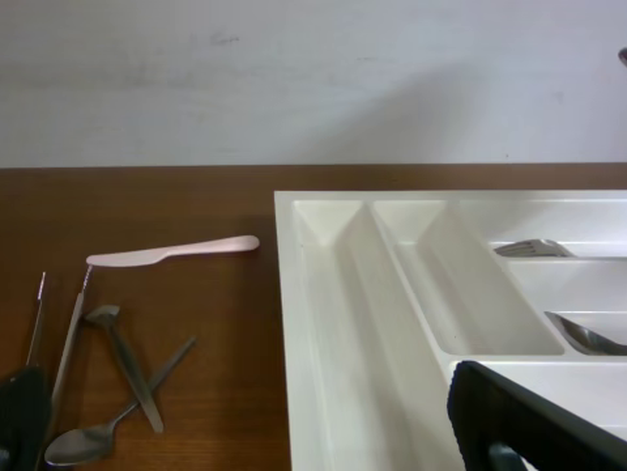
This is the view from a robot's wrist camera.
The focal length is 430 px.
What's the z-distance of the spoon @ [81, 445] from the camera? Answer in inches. Around 10.2 inches
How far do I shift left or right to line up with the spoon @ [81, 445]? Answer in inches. Left: 4.1 inches
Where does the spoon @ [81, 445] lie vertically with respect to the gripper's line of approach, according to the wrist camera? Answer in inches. Down: 6.2 inches
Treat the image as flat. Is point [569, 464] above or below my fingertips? Below
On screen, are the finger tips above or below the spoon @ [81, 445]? Above
